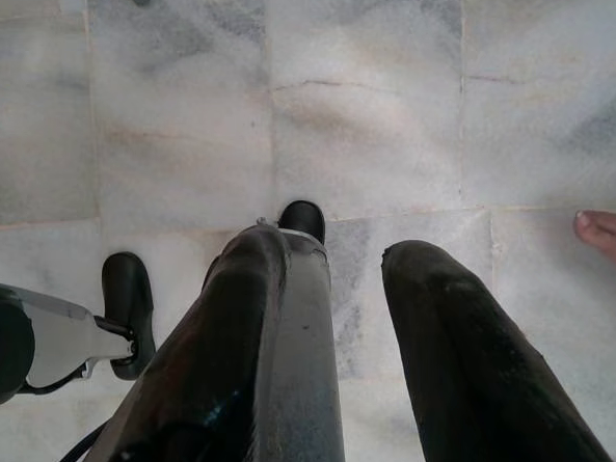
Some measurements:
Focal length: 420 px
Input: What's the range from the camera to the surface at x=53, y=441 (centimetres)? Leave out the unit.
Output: 68.9
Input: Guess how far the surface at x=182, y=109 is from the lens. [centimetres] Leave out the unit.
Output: 63.3
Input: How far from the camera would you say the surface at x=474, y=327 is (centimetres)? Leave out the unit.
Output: 6.3
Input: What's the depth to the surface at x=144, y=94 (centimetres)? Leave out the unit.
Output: 63.4
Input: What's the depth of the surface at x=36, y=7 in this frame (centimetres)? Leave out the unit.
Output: 63.0
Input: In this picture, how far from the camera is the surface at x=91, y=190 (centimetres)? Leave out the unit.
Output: 64.9
